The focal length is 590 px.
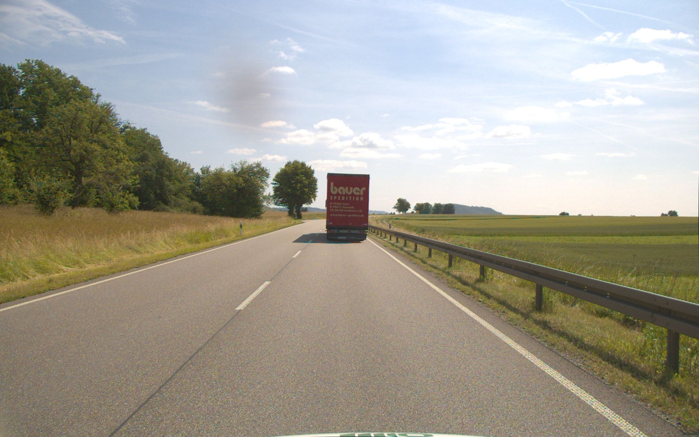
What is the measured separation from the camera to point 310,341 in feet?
23.5

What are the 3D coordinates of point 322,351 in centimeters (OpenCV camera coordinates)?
(-38, 149, 671)

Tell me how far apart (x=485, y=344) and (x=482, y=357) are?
0.68 metres

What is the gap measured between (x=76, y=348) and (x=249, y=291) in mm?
5087

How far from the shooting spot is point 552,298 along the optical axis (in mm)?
11744

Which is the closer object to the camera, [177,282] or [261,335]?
[261,335]

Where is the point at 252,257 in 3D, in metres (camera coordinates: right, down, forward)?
(-3.69, 1.45, 21.09)

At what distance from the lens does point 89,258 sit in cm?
1918

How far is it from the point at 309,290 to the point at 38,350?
604cm

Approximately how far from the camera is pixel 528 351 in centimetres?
679

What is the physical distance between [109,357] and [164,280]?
755 centimetres

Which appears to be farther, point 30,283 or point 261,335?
point 30,283

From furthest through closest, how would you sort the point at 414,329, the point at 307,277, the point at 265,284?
the point at 307,277 → the point at 265,284 → the point at 414,329

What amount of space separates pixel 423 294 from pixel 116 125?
5498 cm

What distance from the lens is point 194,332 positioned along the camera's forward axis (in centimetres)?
763

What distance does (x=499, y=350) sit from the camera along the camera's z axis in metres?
6.88

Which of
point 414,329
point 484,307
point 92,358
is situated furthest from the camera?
point 484,307

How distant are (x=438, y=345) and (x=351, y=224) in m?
27.6

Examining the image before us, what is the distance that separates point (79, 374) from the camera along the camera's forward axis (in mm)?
5671

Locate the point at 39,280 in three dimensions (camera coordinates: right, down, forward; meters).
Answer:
(-7.69, 1.53, 14.32)

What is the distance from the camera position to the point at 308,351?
6.65 m

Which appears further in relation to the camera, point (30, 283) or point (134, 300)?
point (30, 283)

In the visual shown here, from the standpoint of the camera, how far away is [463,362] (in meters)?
6.27
